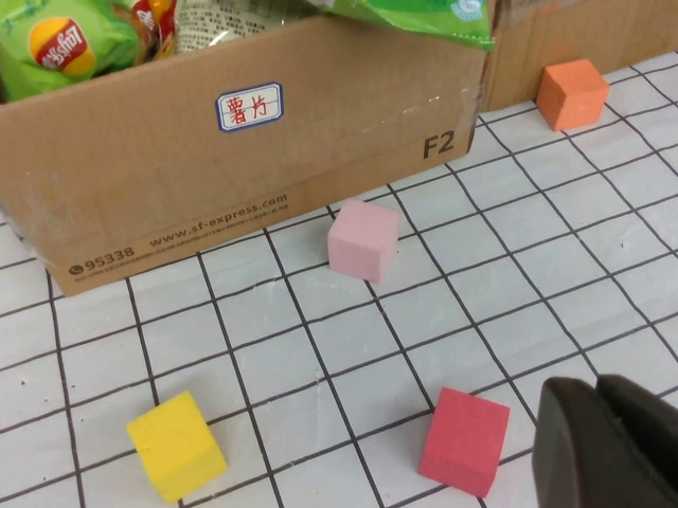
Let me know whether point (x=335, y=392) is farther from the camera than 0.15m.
Yes.

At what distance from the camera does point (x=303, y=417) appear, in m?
0.366m.

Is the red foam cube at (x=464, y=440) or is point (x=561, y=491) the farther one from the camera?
The red foam cube at (x=464, y=440).

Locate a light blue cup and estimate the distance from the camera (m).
I don't see any light blue cup in this image.

